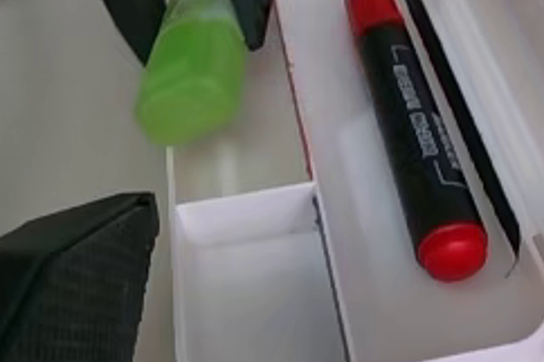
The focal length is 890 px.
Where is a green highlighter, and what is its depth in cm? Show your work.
Position in the image: (189, 97)
Edges: (157, 36), (244, 58)
Apparent span = sqrt((244 - 157)**2 + (58 - 36)**2) = 90 px
True span ~ 2.5 cm
Depth = focal length * true span / apparent span = 890 * 2.5 / 90 = 24.7 cm
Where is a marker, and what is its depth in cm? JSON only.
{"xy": [443, 223], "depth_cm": 21.5}
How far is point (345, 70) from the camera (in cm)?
28.6
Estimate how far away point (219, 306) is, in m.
0.223
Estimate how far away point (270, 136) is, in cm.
26.6
